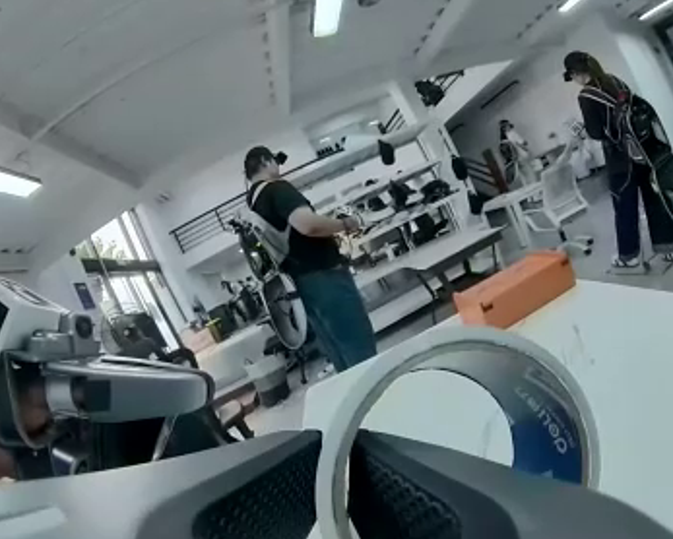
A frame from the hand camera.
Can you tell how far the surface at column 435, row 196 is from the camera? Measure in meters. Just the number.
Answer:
3.007
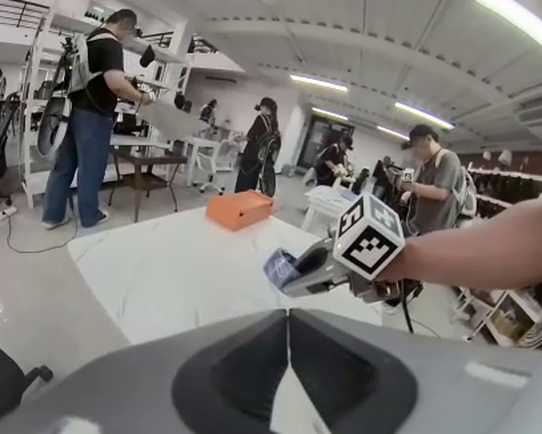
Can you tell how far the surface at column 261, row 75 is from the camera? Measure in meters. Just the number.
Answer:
4.630
